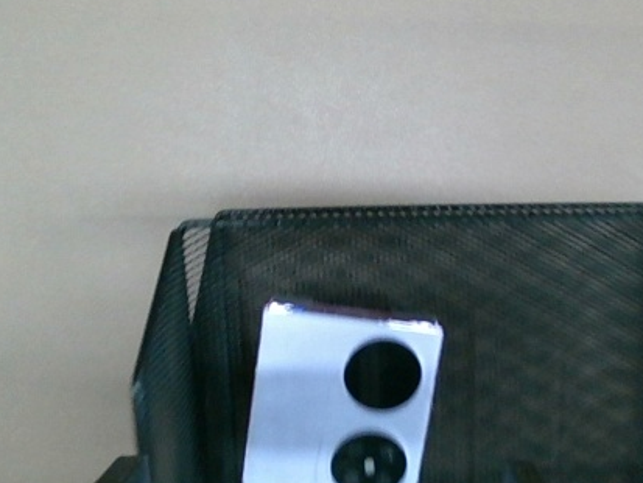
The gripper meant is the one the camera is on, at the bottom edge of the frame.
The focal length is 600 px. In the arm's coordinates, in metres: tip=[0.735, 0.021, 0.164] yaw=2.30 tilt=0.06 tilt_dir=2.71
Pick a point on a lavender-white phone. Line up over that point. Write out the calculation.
Lavender-white phone: pixel (340, 410)
Going straight down, the gripper lands at: (332, 382)
Error right in the image ≈ 0.003 m
Error up in the image ≈ -0.012 m
Image right, in the arm's axes = (cos(yaw), sin(yaw)) = (cos(2.30), sin(2.30)) = (-0.666, 0.746)
Image up, in the arm's axes = (-sin(yaw), cos(yaw)) = (-0.746, -0.666)
Move = error right × image right + error up × image up = 0.003 × (-0.666, 0.746) + (-0.012) × (-0.746, -0.666) = (0.007, 0.010) m
Target = tip + move = (0.735, 0.021) + (0.007, 0.010) = (0.742, 0.031) m
Distance to move = √(0.007² + 0.010²) = 0.012 m
Already lined up (within 0.02 m)? 0.012 < 0.02, so yes
